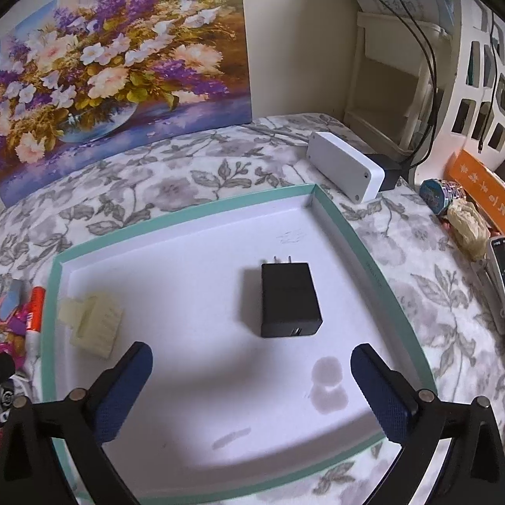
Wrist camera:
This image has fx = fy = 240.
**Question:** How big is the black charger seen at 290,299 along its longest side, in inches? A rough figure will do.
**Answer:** Approx. 2 in

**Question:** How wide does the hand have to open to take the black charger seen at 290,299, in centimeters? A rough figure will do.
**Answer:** Approx. 4 cm

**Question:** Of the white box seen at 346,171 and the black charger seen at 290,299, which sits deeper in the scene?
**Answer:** The white box

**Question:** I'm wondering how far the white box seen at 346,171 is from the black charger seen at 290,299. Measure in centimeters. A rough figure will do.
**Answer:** Approx. 19 cm

